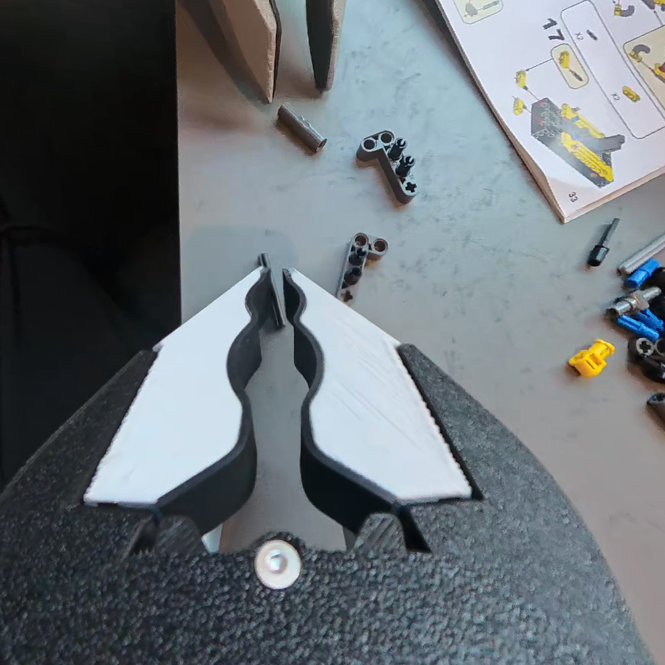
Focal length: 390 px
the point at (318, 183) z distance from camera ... 16.8 cm
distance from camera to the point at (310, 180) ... 16.7 cm
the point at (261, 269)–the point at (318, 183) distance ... 5.6 cm
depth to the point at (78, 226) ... 27.6 cm
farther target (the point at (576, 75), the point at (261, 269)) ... the point at (576, 75)
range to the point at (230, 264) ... 15.7 cm
